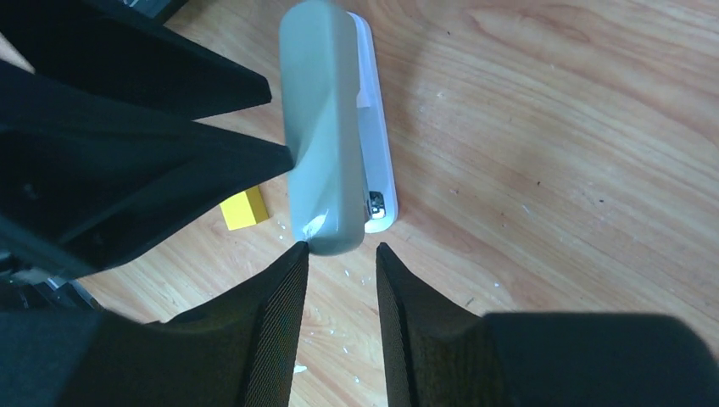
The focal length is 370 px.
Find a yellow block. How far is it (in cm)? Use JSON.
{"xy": [243, 208], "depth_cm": 22.2}
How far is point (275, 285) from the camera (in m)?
0.095
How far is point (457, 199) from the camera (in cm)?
17.4
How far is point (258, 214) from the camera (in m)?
0.222
